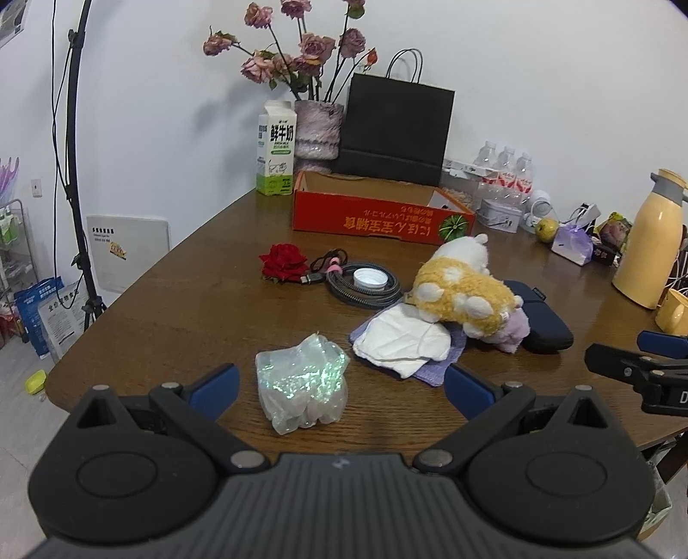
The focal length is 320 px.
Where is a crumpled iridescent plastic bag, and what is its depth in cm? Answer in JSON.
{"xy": [300, 389], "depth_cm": 18.0}
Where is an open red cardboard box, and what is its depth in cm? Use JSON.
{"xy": [379, 214], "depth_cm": 53.1}
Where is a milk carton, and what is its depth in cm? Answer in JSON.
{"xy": [277, 148], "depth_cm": 69.1}
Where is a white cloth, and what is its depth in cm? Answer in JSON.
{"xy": [399, 338], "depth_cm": 28.6}
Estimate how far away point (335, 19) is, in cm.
64.8
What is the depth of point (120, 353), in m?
0.23
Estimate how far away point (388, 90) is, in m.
0.66
